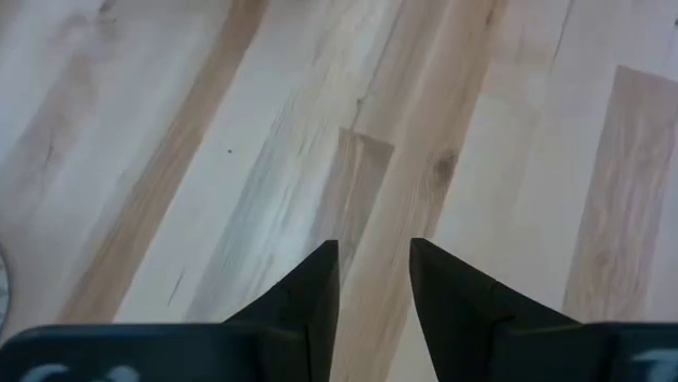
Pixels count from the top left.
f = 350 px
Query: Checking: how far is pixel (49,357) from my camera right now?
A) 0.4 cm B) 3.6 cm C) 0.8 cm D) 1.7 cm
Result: B
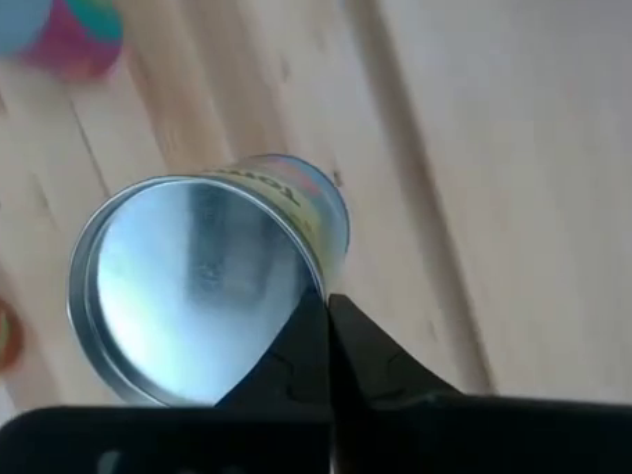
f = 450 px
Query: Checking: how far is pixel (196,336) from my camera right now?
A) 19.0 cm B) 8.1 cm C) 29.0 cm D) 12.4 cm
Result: D
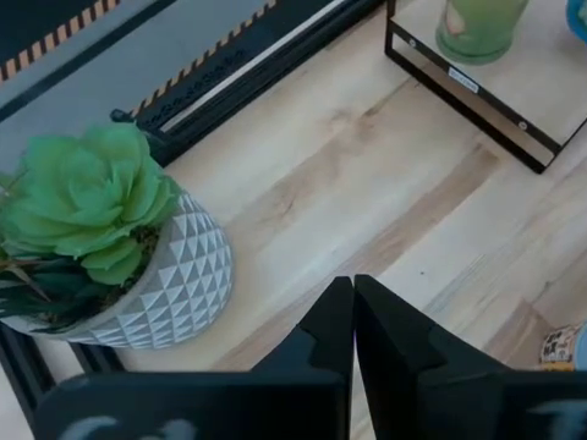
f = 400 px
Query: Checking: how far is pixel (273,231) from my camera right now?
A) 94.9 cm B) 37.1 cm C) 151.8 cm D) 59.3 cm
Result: B
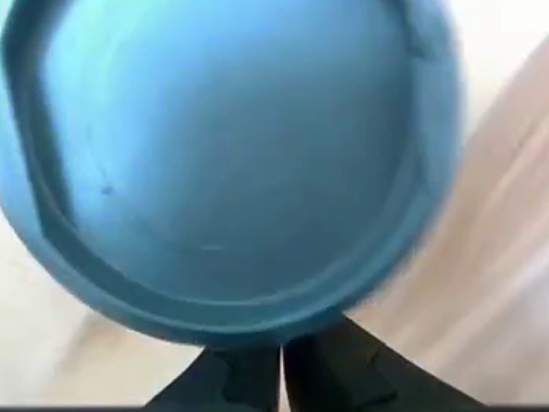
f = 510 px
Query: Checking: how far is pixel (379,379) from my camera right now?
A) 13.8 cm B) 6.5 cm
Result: B
